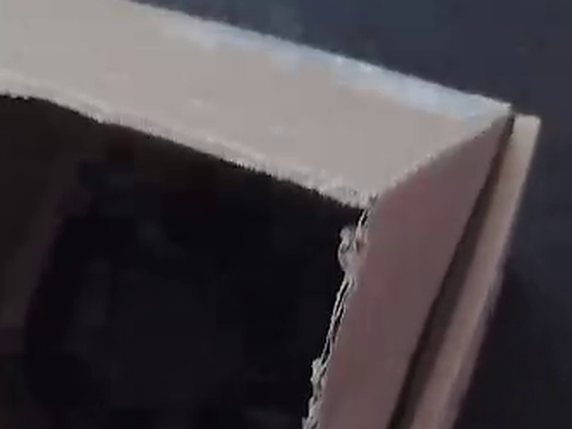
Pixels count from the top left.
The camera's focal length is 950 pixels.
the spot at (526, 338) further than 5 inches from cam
yes
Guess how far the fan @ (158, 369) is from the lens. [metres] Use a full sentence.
Seen from the camera, the fan @ (158, 369) lies at a depth of 0.285 metres.
